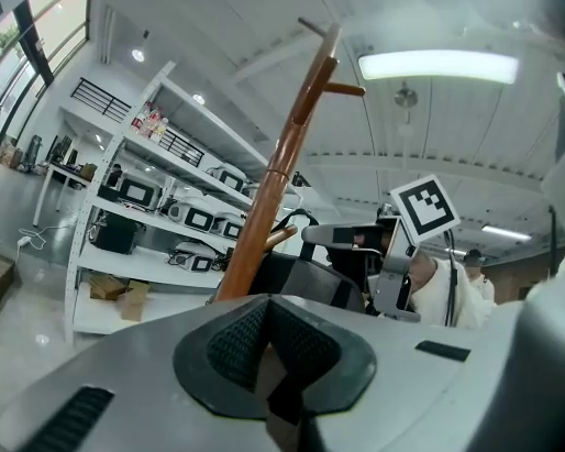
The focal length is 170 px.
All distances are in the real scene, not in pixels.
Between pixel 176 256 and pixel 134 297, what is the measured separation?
0.504m

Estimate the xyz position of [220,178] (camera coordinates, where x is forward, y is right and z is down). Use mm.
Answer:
(1357, -544, -417)

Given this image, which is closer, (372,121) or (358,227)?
(358,227)

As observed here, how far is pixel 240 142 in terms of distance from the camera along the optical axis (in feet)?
4.187

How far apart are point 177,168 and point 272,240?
1.284 metres

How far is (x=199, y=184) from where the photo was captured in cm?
146.0

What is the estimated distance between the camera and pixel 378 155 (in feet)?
7.655

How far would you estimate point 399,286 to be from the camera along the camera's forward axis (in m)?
0.171

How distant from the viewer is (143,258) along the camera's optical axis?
3.439ft

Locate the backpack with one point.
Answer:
(311,284)

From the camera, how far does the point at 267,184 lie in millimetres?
182

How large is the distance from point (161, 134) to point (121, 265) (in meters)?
0.887

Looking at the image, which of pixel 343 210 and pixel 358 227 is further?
pixel 343 210

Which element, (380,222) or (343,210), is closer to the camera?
(380,222)

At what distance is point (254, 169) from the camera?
71.16 inches

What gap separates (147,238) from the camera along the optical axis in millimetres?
3733

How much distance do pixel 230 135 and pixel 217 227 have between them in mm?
836

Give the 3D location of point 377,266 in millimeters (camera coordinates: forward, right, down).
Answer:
(206, 126, 55)
